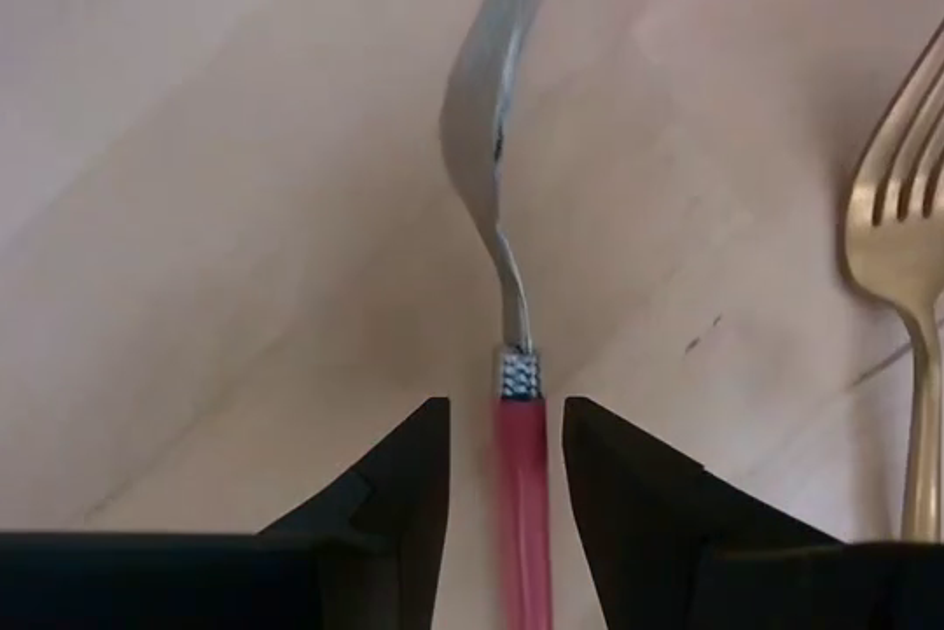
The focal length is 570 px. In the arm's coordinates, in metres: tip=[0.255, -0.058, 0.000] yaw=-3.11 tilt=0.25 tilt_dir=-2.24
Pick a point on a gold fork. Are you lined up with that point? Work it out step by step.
Gold fork: at (918, 230)
Where the gripper would land: (498, 410)
Offset right in the picture ≈ 0.096 m
Offset up in the picture ≈ 0.036 m
Picture right, in the arm's axes = (cos(yaw), sin(yaw)) = (cos(-3.11), sin(-3.11)) = (-1.000, -0.032)
Picture up, in the arm's axes = (-sin(yaw), cos(yaw)) = (0.032, -1.000)
Move = offset right × picture right + offset up × picture up = 0.096 × (-1.000, -0.032) + 0.036 × (0.032, -1.000) = (-0.095, -0.039) m
Goal = tip + move = (0.255, -0.058) + (-0.095, -0.039) = (0.160, -0.097) m
Distance to move = √((-0.095)² + (-0.039)²) = 0.103 m
Lined up (within 0.02 m)? 0.103 ≥ 0.02, so no
